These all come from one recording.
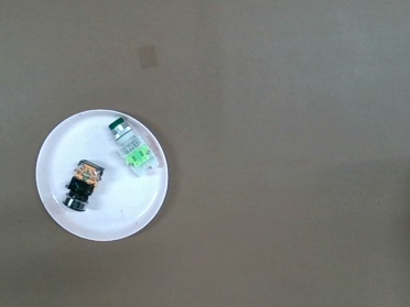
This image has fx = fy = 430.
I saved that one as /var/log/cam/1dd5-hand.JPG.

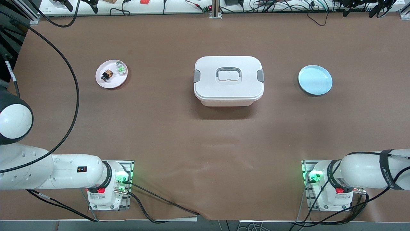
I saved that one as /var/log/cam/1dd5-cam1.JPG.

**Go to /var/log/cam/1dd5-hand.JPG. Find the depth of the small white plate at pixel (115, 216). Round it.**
60 cm

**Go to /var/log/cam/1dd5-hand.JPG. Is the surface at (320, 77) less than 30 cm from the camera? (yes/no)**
no

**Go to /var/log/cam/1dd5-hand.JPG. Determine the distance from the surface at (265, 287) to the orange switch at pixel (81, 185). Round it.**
30 cm

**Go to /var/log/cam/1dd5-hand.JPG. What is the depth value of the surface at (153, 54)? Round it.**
59 cm

